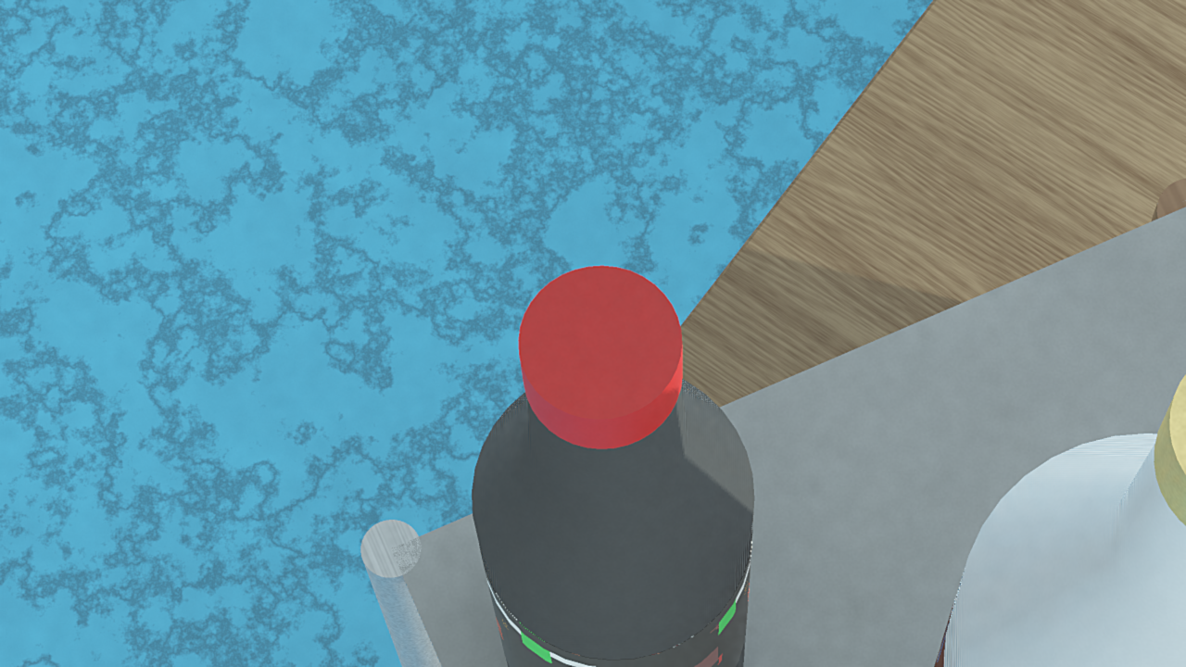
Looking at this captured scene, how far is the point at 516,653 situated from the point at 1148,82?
88.3 cm

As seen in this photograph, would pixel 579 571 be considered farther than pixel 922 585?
No

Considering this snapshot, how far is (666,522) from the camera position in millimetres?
598

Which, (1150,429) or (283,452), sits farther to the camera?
(283,452)

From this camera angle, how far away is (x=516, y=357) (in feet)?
7.896

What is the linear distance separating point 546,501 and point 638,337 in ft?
0.206

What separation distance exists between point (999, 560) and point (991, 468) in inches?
8.53

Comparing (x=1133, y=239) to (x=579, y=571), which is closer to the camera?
(x=579, y=571)

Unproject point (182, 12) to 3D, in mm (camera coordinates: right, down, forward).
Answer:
(-348, -272, 2525)

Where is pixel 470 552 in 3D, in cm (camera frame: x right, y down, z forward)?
(-3.2, 5.7, 77.2)

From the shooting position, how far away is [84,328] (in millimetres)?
2427

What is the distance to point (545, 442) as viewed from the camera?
1.868ft

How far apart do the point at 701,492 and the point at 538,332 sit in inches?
2.89

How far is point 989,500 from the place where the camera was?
773mm

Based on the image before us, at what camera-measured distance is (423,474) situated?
237.4cm

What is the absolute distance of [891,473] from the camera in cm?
77.6

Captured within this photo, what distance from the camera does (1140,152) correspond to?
1.478m
